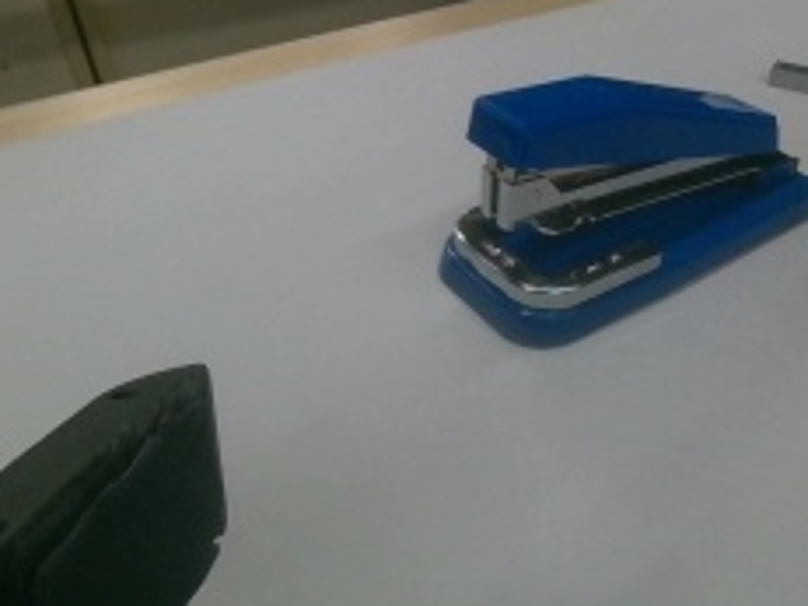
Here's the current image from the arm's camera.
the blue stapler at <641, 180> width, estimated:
7 cm
